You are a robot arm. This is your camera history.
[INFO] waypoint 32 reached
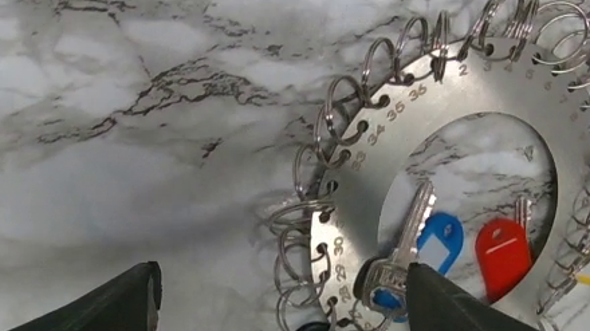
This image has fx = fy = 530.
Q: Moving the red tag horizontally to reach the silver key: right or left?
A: left
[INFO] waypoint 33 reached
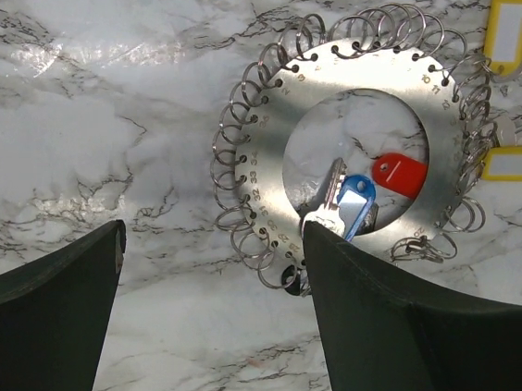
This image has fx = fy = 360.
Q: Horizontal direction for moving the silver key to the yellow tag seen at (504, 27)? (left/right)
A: right
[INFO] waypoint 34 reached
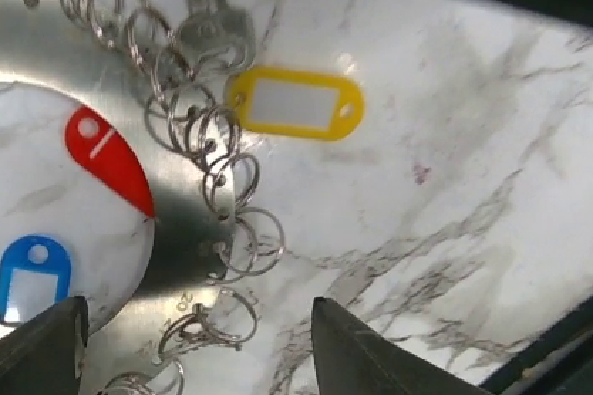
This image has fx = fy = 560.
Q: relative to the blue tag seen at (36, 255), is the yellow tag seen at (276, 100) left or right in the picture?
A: right
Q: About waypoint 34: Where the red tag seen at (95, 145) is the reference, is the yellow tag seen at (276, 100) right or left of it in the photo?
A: right
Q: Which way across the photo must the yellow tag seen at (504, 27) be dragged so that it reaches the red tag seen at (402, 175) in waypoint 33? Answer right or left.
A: left
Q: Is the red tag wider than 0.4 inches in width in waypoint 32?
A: yes
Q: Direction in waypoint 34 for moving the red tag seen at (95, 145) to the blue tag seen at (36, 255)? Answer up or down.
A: down
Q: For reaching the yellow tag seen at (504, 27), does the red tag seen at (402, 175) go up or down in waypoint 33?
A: up
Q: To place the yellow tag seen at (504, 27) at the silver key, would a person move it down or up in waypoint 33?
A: down
